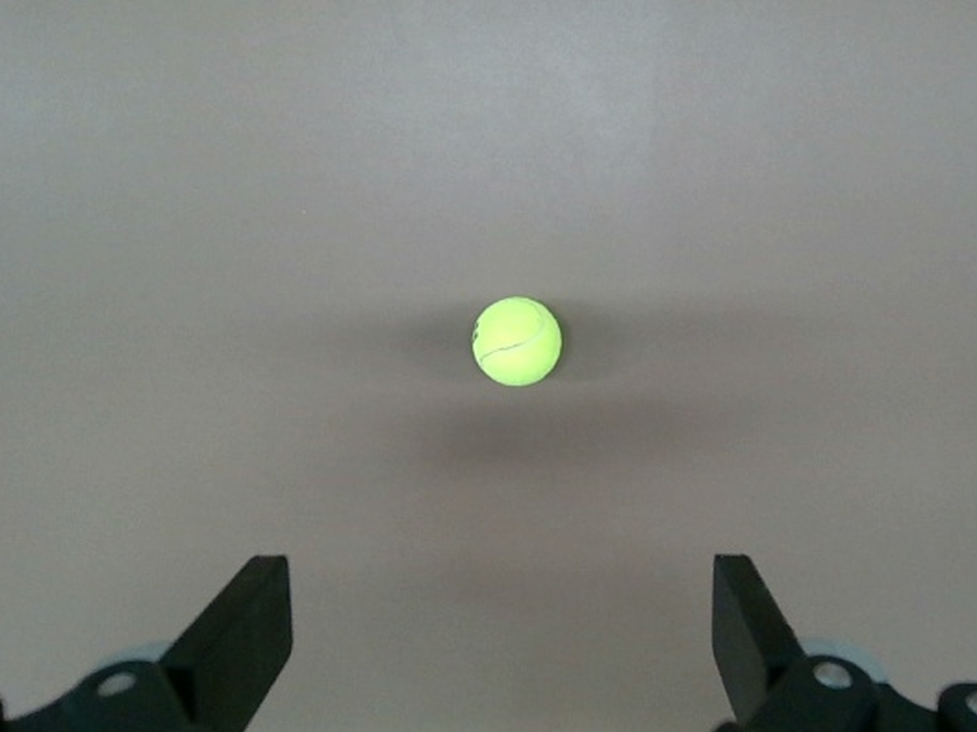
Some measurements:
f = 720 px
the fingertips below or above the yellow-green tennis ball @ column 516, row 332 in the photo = below
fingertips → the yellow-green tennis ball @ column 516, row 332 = 33.7 centimetres
